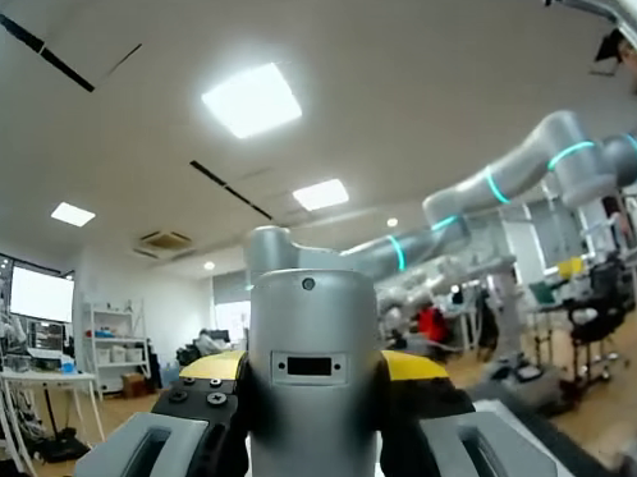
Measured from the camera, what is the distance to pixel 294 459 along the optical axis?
0.069 meters

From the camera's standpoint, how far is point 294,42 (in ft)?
4.800

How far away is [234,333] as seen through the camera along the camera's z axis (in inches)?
210.23

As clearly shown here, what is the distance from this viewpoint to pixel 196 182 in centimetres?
273.9

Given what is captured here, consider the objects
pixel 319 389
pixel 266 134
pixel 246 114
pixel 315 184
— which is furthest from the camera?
pixel 315 184

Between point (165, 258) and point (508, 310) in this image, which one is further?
point (165, 258)

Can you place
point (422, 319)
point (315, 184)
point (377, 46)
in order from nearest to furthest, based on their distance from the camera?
point (377, 46) → point (315, 184) → point (422, 319)

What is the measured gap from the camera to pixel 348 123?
2.333 metres

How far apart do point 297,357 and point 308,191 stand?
3342 mm

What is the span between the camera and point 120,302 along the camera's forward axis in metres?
3.871

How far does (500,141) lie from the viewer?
2697 mm

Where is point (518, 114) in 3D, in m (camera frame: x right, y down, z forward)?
(2.263, -1.400, 2.204)

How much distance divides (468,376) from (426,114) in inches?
113.63

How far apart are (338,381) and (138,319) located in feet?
17.836

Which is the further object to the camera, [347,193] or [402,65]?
[347,193]

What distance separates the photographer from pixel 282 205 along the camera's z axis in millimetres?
3667

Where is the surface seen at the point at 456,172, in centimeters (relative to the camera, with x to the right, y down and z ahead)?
(191.7, -92.6, 335.9)

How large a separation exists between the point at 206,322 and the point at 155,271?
1584mm

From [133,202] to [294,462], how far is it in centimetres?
355.6

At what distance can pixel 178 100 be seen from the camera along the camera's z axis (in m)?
1.679

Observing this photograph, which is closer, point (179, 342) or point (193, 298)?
point (179, 342)

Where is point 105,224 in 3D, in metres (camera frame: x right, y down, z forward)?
(-3.059, -0.198, 3.014)

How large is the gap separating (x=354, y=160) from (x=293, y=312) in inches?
118.08
